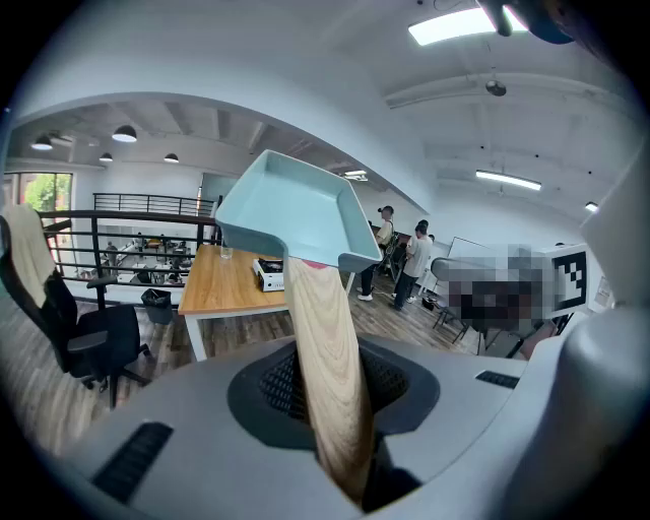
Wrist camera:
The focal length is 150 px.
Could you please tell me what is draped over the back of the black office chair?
A light beige cloth or garment
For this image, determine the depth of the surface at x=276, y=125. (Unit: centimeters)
131.8 centimetres
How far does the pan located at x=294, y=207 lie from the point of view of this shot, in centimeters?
20.1 centimetres
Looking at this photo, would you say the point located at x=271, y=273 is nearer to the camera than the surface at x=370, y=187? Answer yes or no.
Yes
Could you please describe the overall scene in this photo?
The photo shows a bright, white-walled indoor workspace with a wood-look floor, seen through a wide-angle lens. A pale blue tray-shaped object with a wood-patterned handle is held up in front of the camera, with a table and a black office chair behind it. A few people are standing in the background, and a dark railing overlooks a lower area.
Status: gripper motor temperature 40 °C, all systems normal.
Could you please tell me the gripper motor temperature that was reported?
The reported gripper motor temperature is 40 °C.
